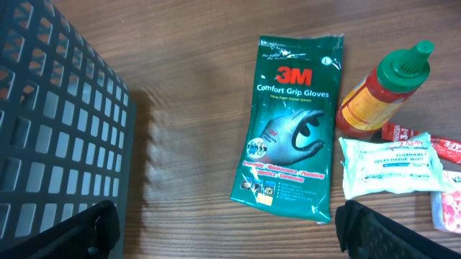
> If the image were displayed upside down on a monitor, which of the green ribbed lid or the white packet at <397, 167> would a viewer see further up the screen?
the white packet
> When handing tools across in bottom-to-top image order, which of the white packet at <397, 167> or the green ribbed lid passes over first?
the white packet
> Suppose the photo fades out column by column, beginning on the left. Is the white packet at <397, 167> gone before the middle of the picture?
no
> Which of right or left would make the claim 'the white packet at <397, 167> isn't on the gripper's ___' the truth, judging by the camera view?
left
